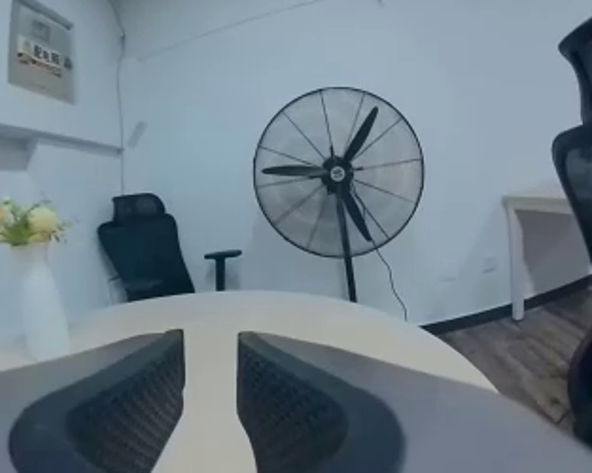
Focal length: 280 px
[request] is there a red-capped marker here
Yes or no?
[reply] No
[request] Does this frame include the floor fan? Yes or no?
[reply] Yes
